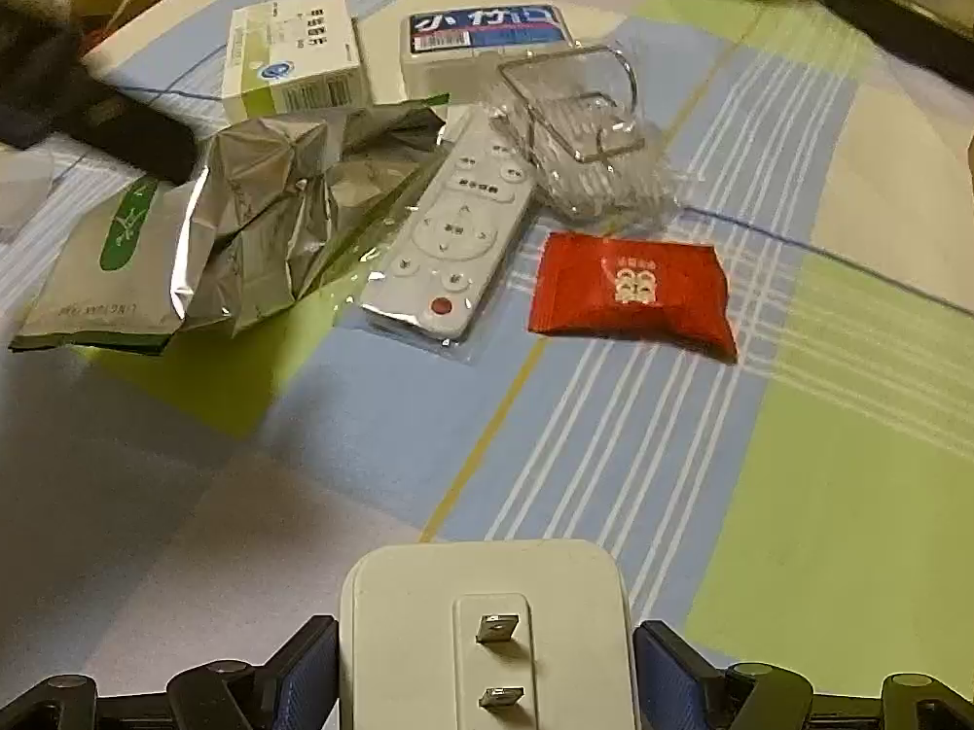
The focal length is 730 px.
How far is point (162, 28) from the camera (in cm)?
41.5
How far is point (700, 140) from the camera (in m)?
0.304
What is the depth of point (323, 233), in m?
0.251
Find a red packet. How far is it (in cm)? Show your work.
Position in the image: (606, 286)
Edges: (538, 276), (726, 304)
Size in the image = sqrt((726 - 538)^2 + (304 - 276)^2) = 190 px
Physical size ≈ 6.7 cm
Distance = focal length * physical size / size in the image = 730 * 6.7 / 190 = 25.7 cm
